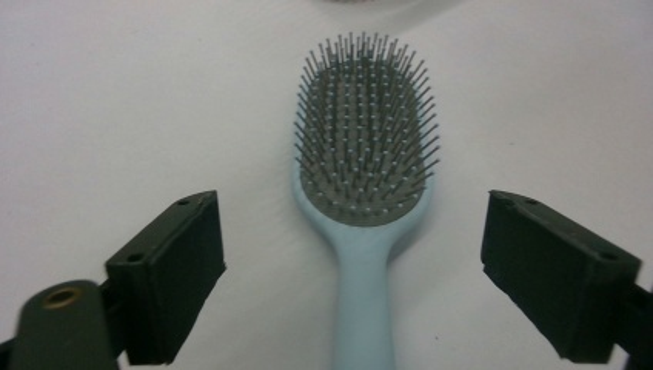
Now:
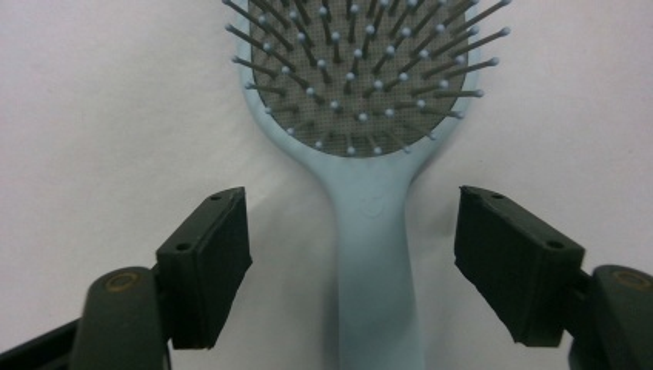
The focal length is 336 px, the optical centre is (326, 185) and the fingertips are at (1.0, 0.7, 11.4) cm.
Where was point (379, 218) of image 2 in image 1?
[370, 265]
